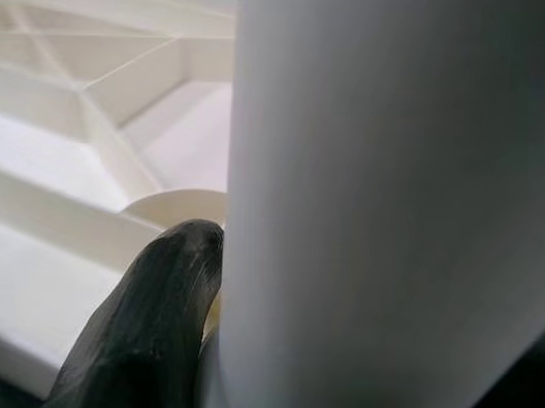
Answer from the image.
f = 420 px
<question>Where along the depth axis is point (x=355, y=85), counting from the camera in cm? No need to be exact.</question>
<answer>5 centimetres</answer>
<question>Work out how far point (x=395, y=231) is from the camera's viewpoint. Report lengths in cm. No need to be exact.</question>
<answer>6 centimetres</answer>
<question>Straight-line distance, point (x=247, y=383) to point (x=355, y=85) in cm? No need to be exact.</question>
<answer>5 centimetres</answer>
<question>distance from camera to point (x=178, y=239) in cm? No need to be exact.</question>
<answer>7 centimetres</answer>
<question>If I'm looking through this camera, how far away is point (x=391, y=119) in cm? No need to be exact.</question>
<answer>5 centimetres</answer>
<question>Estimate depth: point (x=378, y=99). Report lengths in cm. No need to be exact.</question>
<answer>5 centimetres</answer>
